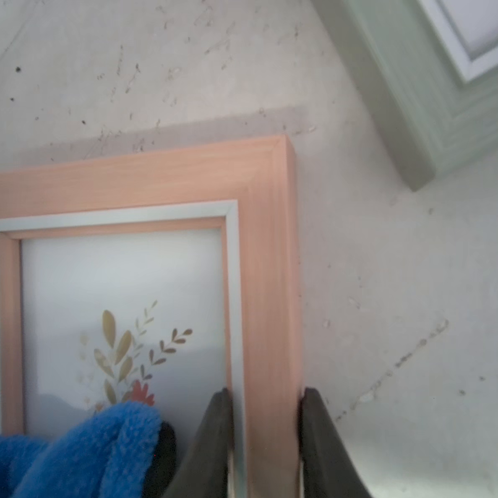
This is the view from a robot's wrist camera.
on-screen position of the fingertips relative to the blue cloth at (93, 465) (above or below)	above
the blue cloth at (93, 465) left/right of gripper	left
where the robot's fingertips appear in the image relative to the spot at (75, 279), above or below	below
